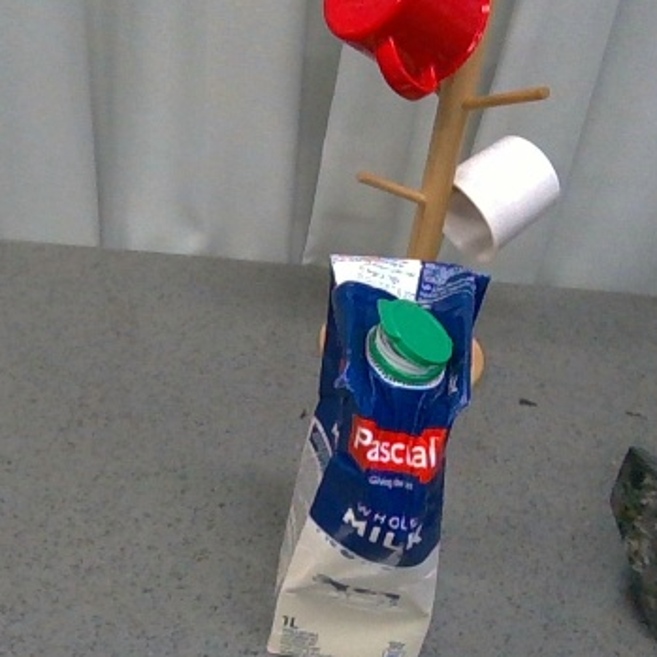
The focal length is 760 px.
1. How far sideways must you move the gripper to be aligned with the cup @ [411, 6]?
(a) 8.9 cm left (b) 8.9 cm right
(b)
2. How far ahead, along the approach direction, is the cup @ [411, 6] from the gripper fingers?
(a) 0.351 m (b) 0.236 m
(a)
